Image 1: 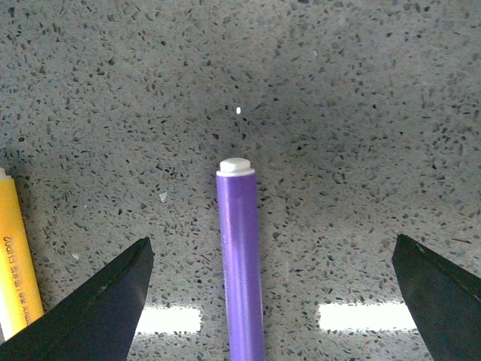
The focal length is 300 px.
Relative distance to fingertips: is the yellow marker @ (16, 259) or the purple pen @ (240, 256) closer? purple pen
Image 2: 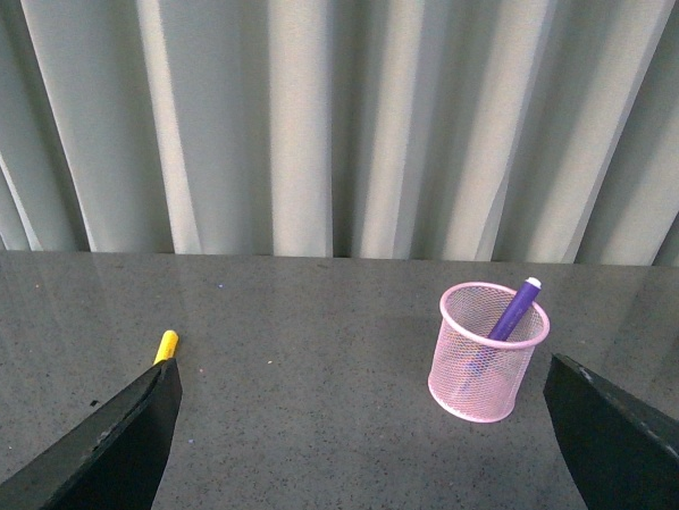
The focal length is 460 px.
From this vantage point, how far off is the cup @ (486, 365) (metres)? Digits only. 0.369
